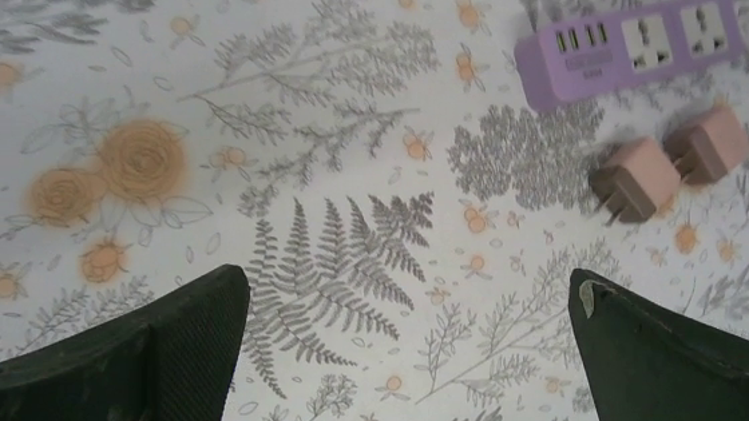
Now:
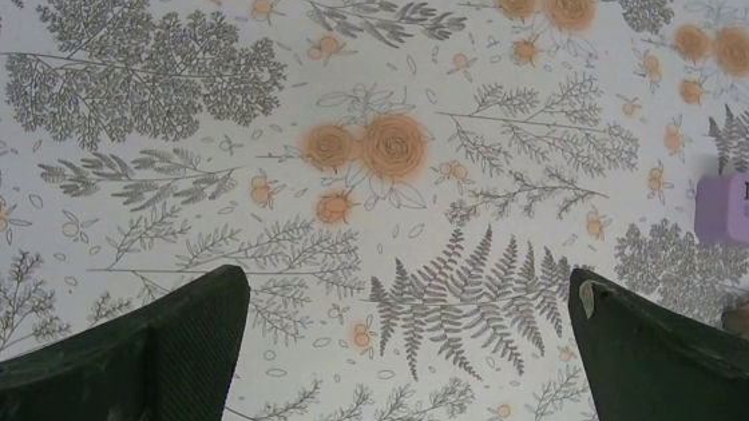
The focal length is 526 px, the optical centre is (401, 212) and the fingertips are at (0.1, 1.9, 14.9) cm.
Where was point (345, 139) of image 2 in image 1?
[79, 178]
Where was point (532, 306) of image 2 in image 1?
[381, 264]
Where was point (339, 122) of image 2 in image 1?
[62, 161]
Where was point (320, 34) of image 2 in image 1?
out of view
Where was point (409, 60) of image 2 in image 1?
[116, 52]
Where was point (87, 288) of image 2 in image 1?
out of view
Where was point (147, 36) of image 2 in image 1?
out of view
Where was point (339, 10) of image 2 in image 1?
out of view
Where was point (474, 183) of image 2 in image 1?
[258, 162]
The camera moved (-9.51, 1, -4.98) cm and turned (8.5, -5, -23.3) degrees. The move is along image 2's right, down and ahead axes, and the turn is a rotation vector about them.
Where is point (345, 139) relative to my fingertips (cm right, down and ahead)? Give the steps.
Match in image 1: (79, 178)
Lens distortion: small
Corrected for the turn = (79, 178) rotated by (-8.5, 5, 23.3) degrees = (164, 145)
Shift in x = 164 − 345 = -181 px
Pixels from centre = 164 − 401 = -237 px
Depth = (focal length × move right − pixels from centre × move ahead) / shift = (526 × (-9.51) − (-237) × (-4.98)) / (-181) = (-5002.26 − 1180.26) / (-181) = -6182.52 / (-181) = 34.2 cm
Right of the camera = (x − centre x) × depth / focal length = (345 − 401) × 34.2 / 526 = -3.6 cm
Down from the camera = (y − centre y) × depth / focal length = (139 − 212) × 34.2 / 526 = -4.7 cm
From the fingertips = (right, down, depth) − fingertips = (-3.6, -4.7, 34.2) − (0.1, 1.9, 14.9) = (-3.7, -6.6, 19.3) cm
Would the fingertips close on that exact spot? no
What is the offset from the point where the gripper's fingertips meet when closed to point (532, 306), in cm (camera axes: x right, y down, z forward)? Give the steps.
Match in image 1: (381, 264)
Lens distortion: small
Corrected for the turn = (381, 264) rotated by (-8.5, 5, 23.3) degrees = (390, 339)
Shift in x = 390 − 532 = -142 px
Pixels from centre = 390 − 401 = -11 px
Depth = (focal length × move right − pixels from centre × move ahead) / shift = (526 × (-9.51) − (-11) × (-4.98)) / (-142) = (-5002.26 − 54.78) / (-142) = -5057.04 / (-142) = 35.6 cm
Right of the camera = (x − centre x) × depth / focal length = (532 − 401) × 35.6 / 526 = 8.9 cm
Down from the camera = (y − centre y) × depth / focal length = (306 − 212) × 35.6 / 526 = 6.4 cm
From the fingertips = (right, down, depth) − fingertips = (8.9, 6.4, 35.6) − (0.1, 1.9, 14.9) = (8.8, 4.5, 20.7) cm
Would the fingertips close on that exact spot? no
